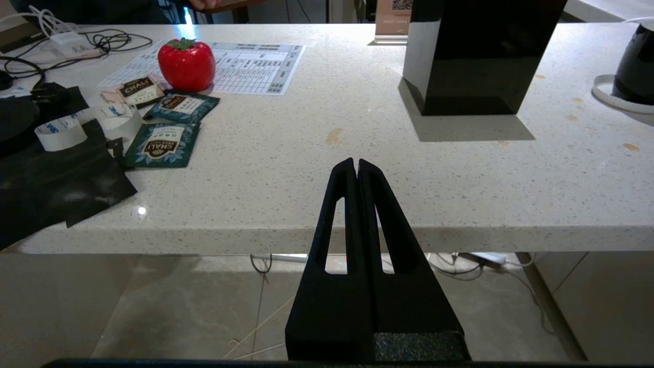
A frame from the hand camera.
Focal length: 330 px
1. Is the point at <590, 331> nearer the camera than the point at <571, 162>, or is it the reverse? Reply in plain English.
The nearer to the camera, of the point at <590, 331> and the point at <571, 162>, is the point at <571, 162>.
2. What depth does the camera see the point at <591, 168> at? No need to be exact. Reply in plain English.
The depth of the point at <591, 168> is 36 cm.
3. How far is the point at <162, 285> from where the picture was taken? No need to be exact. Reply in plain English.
The point at <162, 285> appears at a camera distance of 120 cm.
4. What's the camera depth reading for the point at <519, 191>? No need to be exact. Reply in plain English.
The depth at the point at <519, 191> is 34 cm.
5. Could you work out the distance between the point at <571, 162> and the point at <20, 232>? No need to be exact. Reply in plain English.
The actual distance between the point at <571, 162> and the point at <20, 232> is close to 56 cm.
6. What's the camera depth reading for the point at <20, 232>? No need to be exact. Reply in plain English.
The z-distance from the camera to the point at <20, 232> is 30 cm.
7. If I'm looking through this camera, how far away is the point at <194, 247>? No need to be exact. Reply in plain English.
Looking through the camera, the point at <194, 247> is about 32 cm away.
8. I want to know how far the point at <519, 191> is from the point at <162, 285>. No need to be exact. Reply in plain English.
distance from the point at <519, 191> to the point at <162, 285> is roughly 123 cm
